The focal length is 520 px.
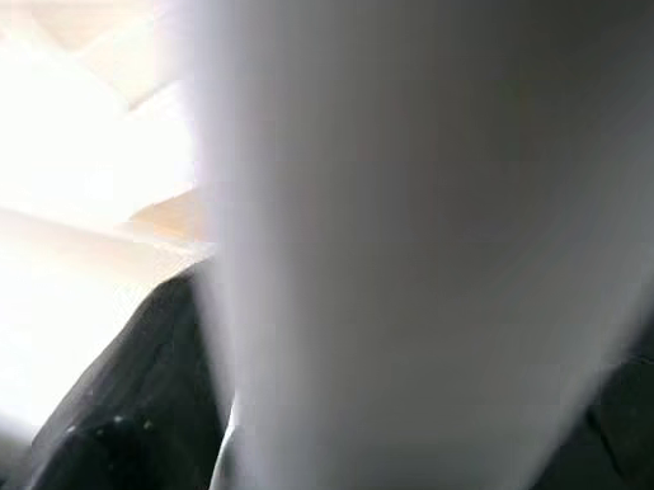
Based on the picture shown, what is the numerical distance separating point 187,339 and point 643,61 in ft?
0.191

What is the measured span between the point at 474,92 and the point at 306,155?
1.7cm

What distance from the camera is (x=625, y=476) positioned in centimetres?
6.7

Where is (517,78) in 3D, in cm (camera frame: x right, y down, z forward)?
(1.7, -1.5, 4.3)

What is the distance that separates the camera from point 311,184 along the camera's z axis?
0.053 metres

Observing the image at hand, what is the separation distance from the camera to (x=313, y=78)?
0.046m

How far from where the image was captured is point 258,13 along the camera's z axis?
0.142ft

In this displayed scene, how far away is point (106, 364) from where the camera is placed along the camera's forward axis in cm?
6.4

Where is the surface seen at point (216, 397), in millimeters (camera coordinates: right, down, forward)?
(-14, 20, 68)

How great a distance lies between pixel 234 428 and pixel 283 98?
4.6 centimetres

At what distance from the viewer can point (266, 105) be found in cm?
4.9

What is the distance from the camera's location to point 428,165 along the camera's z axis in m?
0.048

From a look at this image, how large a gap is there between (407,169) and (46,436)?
0.161 ft

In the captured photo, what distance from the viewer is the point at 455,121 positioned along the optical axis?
45 millimetres

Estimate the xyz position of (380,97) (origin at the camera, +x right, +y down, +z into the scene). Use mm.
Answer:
(5, -13, 46)

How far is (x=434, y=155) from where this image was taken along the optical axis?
47mm

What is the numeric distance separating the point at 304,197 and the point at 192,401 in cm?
3.0
